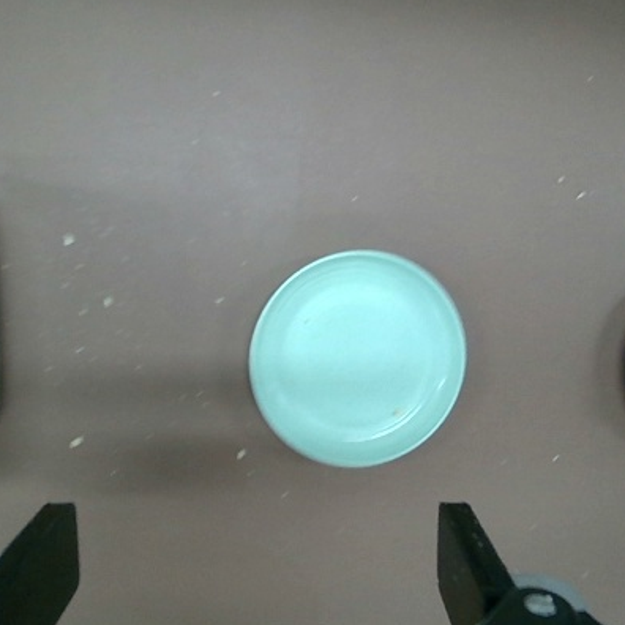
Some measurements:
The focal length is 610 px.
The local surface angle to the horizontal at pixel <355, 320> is 1°.
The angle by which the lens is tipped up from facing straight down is 9°.
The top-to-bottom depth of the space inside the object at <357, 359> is 1.2 centimetres.
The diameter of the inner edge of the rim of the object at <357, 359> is 18.3 centimetres.
